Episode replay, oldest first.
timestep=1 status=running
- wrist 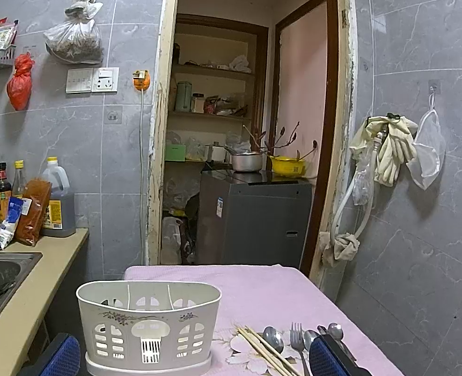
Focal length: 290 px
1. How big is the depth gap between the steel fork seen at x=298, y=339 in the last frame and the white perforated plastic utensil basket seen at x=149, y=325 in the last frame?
Taking the white perforated plastic utensil basket seen at x=149, y=325 in the last frame as the reference, the steel fork seen at x=298, y=339 in the last frame is farther away by 15.8 cm.
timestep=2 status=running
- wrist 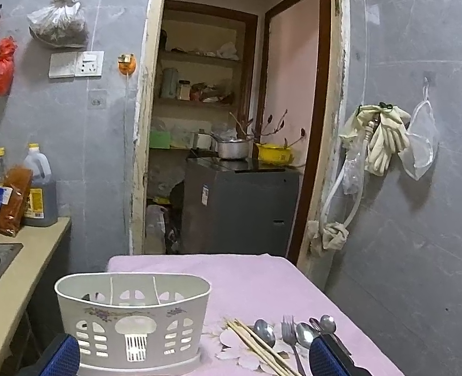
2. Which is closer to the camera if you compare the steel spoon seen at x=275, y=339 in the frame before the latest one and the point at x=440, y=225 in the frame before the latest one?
Of the steel spoon seen at x=275, y=339 in the frame before the latest one and the point at x=440, y=225 in the frame before the latest one, the camera is closer to the steel spoon seen at x=275, y=339 in the frame before the latest one.
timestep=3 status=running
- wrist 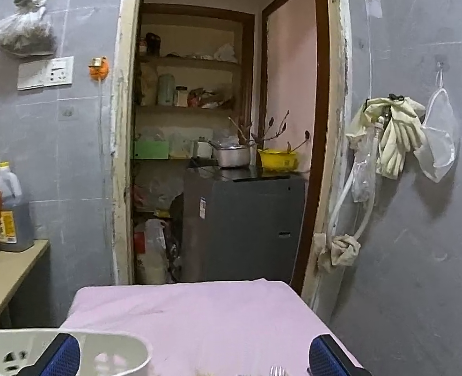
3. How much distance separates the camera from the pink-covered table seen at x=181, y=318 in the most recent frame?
The camera sees the pink-covered table seen at x=181, y=318 in the most recent frame at a depth of 44.9 cm.
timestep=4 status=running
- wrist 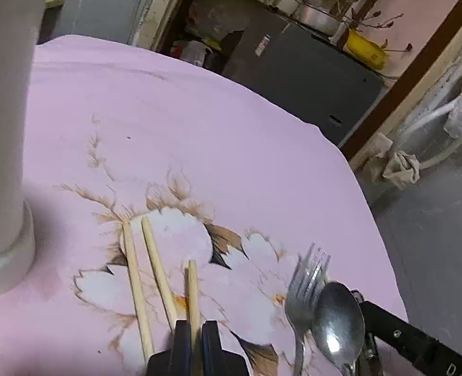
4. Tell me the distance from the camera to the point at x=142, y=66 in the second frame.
Relative to the camera, the point at x=142, y=66 in the second frame sits at a depth of 83.9 cm.
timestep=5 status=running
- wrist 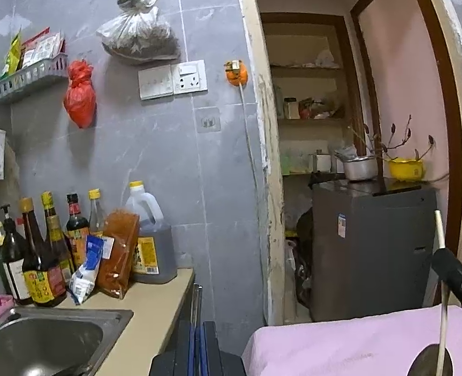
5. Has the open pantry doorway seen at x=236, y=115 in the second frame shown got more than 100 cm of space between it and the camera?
yes
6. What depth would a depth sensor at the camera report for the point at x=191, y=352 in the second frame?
The camera sees the point at x=191, y=352 in the second frame at a depth of 33.2 cm.
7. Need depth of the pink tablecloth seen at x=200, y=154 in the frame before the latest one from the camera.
Seen from the camera, the pink tablecloth seen at x=200, y=154 in the frame before the latest one lies at a depth of 23.4 cm.
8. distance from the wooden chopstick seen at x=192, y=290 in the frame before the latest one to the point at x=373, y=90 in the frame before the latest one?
The distance from the wooden chopstick seen at x=192, y=290 in the frame before the latest one to the point at x=373, y=90 in the frame before the latest one is 123.3 cm.
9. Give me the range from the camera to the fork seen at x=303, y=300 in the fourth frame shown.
Relative to the camera, the fork seen at x=303, y=300 in the fourth frame shown sits at a depth of 18.1 cm.
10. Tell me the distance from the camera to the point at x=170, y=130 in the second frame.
From where the picture was taken, the point at x=170, y=130 in the second frame is about 221.2 cm away.
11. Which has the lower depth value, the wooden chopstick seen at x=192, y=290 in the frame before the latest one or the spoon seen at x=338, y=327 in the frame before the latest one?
The wooden chopstick seen at x=192, y=290 in the frame before the latest one and the spoon seen at x=338, y=327 in the frame before the latest one differ in depth, and the closer of them is the wooden chopstick.
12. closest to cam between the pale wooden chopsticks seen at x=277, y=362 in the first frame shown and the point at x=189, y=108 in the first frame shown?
Of the pale wooden chopsticks seen at x=277, y=362 in the first frame shown and the point at x=189, y=108 in the first frame shown, the camera is closer to the pale wooden chopsticks seen at x=277, y=362 in the first frame shown.
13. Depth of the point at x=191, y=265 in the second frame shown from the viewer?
Looking through the camera, the point at x=191, y=265 in the second frame shown is about 62.6 cm away.
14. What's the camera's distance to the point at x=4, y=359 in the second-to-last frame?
From the lens, the point at x=4, y=359 in the second-to-last frame is about 7.4 cm away.
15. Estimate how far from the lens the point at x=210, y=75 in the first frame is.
Measured from the camera, the point at x=210, y=75 in the first frame is 225.9 cm away.
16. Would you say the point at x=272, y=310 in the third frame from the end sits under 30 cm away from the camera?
no
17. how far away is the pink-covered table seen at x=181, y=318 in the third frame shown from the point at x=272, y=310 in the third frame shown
Going straight from the point at x=272, y=310 in the third frame shown to the pink-covered table seen at x=181, y=318 in the third frame shown covers 18.3 cm.
